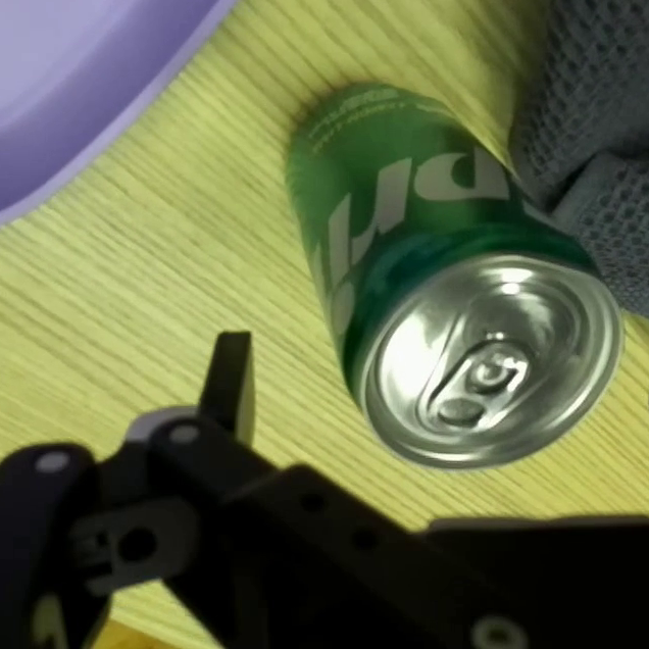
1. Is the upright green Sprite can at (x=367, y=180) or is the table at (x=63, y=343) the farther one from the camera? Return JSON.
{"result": "table"}
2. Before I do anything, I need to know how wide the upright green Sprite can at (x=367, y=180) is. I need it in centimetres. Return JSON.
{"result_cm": 5.1}
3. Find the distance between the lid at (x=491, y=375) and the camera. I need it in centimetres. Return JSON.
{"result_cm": 15.7}
